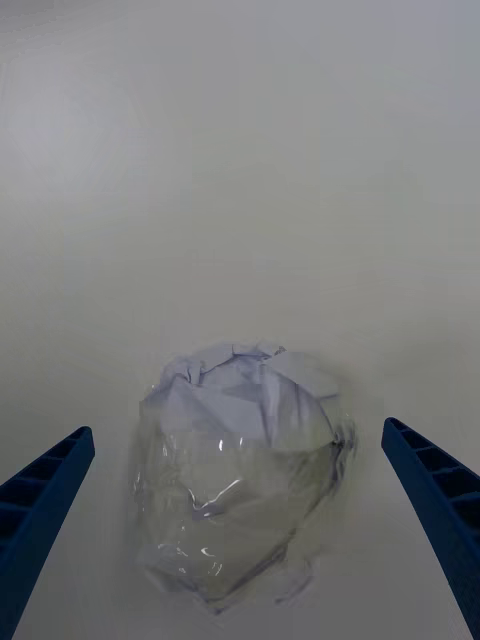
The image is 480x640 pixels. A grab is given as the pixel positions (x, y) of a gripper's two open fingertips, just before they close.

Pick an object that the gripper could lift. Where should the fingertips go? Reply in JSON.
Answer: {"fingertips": [[138, 369], [351, 564]]}

